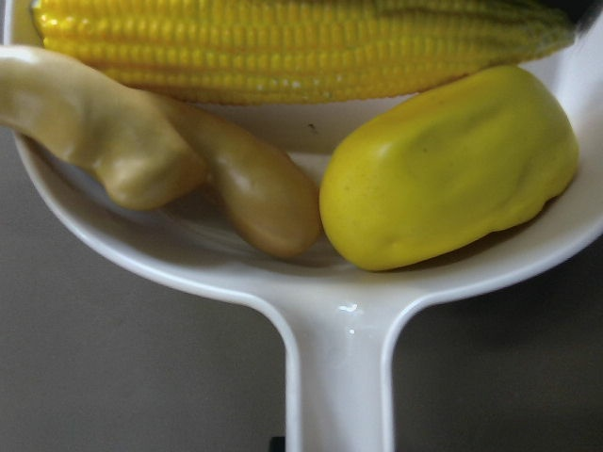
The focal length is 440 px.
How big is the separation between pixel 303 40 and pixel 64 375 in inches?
7.17

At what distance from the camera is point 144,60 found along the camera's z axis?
140 mm

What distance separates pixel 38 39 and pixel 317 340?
13.0 centimetres

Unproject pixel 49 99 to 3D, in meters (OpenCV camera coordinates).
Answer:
(-0.072, -0.037, 0.124)

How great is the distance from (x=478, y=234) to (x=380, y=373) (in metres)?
0.055

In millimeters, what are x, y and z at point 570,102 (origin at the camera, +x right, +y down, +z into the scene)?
(115, -54, 187)

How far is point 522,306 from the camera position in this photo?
0.648ft

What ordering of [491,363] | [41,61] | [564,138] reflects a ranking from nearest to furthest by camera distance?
[41,61] → [564,138] → [491,363]

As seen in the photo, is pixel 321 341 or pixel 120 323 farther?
pixel 120 323

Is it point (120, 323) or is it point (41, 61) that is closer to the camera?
point (41, 61)

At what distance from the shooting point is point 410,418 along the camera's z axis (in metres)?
0.200

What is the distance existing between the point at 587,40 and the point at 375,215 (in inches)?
5.22

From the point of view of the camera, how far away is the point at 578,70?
0.614ft

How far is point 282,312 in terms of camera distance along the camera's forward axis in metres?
0.142

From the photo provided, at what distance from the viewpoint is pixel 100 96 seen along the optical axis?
0.129 meters

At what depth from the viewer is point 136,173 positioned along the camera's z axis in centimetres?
13.3

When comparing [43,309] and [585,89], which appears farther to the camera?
[43,309]

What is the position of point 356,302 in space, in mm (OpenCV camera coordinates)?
(18, 24, 145)

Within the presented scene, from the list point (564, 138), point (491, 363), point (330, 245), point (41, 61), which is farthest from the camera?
point (491, 363)

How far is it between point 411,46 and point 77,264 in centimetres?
16.9

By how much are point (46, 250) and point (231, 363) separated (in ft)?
0.329

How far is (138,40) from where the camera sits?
13.7 cm

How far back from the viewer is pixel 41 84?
123 millimetres
